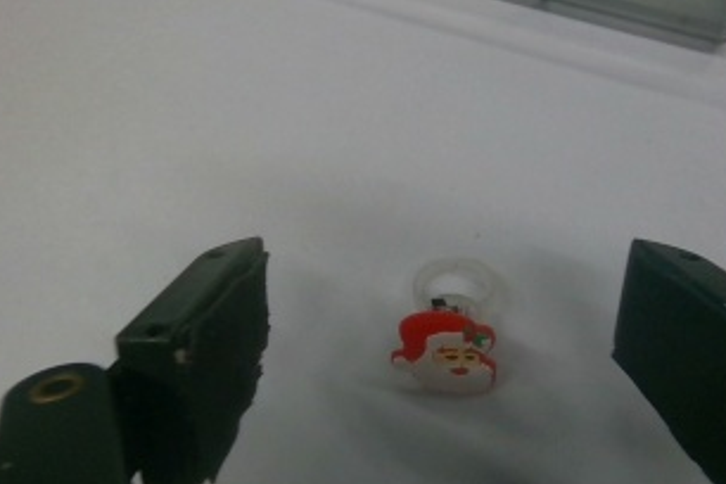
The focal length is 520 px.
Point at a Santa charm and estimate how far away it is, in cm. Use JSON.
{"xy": [449, 342], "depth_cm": 11.3}
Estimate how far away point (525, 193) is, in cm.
14.8
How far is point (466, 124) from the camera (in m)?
0.161
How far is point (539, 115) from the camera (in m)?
0.162
